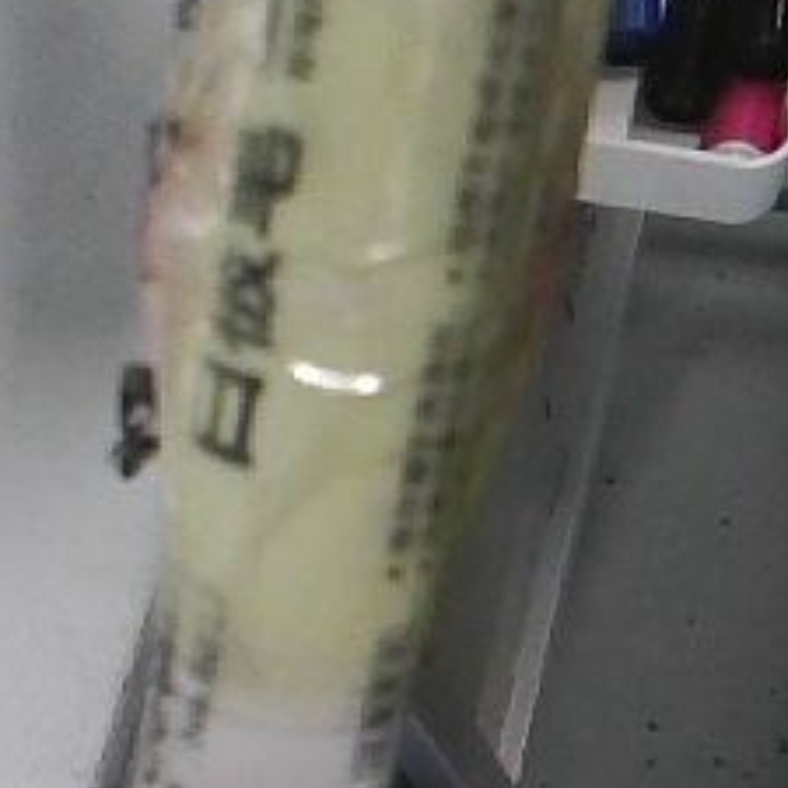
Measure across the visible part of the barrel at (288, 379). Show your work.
True span ≈ 1.8 cm
Endpoints: (153, 347), (494, 428)
Span in pixels = √((494 - 153)² + (428 - 347)²) = 350 px
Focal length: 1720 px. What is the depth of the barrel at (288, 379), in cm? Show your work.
Distance = focal length × true span / span in pixels = 1720 × 1.8 / 350 = 8.8 cm
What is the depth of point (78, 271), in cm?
19.9
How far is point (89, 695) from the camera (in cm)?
18.9
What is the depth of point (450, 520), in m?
0.088
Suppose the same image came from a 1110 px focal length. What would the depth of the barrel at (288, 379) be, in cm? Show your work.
Distance = focal length × true span / span in pixels = 1110 × 1.8 / 350 = 5.7 cm
